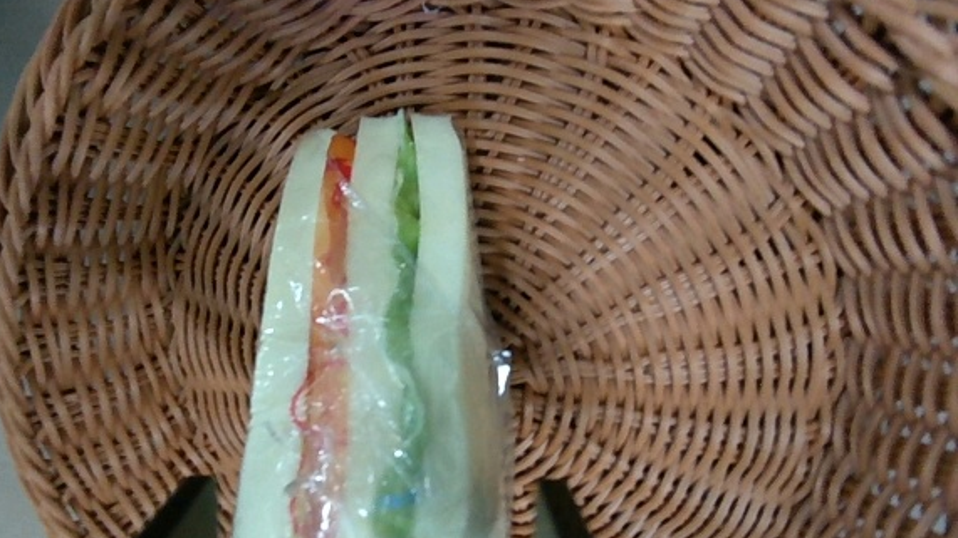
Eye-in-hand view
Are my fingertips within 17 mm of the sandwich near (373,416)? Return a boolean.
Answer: False
